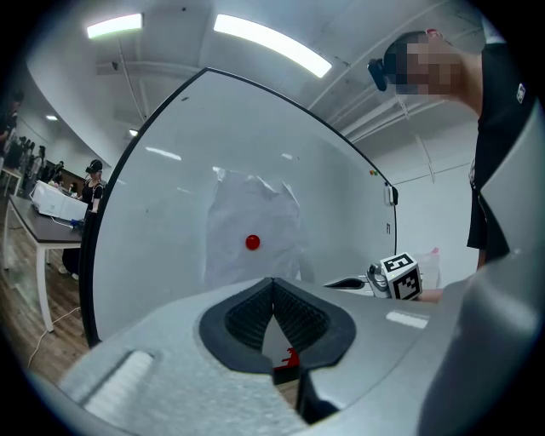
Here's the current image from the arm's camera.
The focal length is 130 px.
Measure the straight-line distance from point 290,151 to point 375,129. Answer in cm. 174.7
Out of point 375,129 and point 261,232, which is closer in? point 261,232
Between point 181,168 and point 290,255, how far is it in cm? 31.1
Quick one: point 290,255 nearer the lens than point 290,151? yes
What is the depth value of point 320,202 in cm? 36.4
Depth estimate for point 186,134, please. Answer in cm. 24.1
